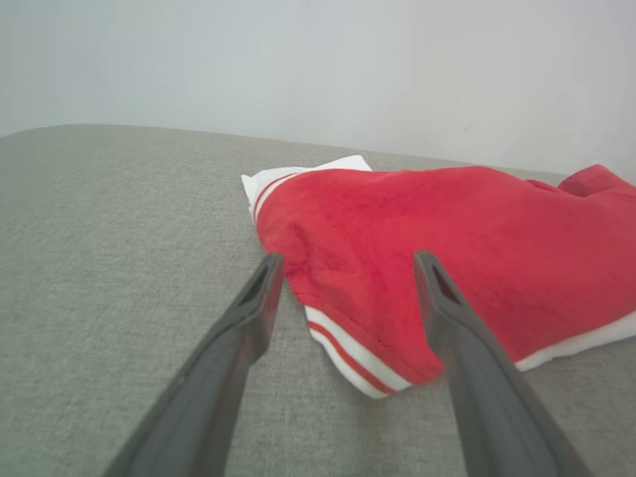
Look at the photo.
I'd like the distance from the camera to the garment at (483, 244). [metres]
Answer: about 0.181 meters
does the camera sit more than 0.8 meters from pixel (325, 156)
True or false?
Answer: false
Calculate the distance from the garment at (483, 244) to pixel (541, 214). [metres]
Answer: about 0.050 meters
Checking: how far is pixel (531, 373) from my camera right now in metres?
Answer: about 0.153 meters
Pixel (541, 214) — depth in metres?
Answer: about 0.192 meters
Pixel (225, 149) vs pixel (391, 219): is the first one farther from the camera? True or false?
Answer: true
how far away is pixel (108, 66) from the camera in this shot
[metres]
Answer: about 0.498 meters
